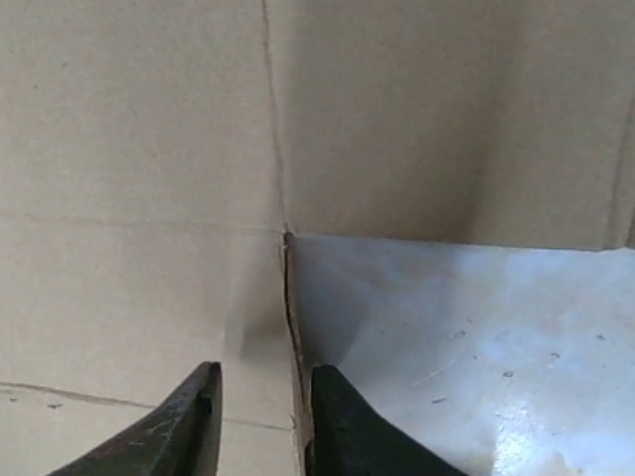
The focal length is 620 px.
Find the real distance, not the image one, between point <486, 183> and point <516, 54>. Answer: 23 mm
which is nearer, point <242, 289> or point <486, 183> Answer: point <486, 183>
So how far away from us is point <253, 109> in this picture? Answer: 122 mm
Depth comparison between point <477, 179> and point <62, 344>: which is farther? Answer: point <62, 344>
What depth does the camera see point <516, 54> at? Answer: 106 mm
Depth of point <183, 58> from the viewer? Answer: 120 mm
